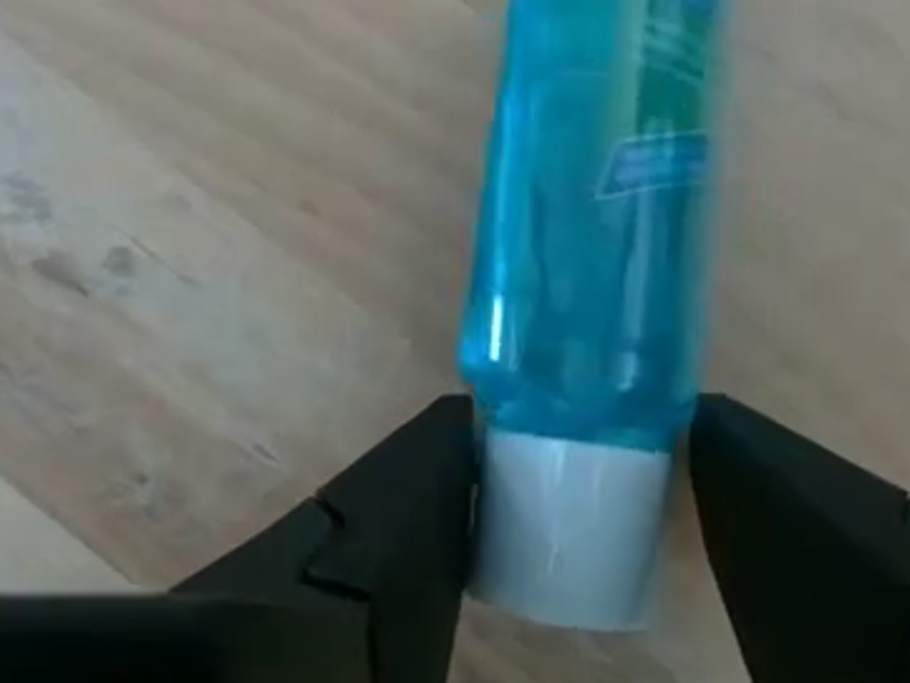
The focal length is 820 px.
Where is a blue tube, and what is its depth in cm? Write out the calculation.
Position in the image: (598, 286)
Opposite edges: (478, 234), (704, 252)
Span in pixels = √((704 - 478)² + (252 - 234)²) = 227 px
Actual span ≈ 2.6 cm
Distance from the camera = focal length × actual span / span in pixels = 820 × 2.6 / 227 = 9.4 cm
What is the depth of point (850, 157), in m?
0.118
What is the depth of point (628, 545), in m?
0.091
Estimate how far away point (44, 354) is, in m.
0.107
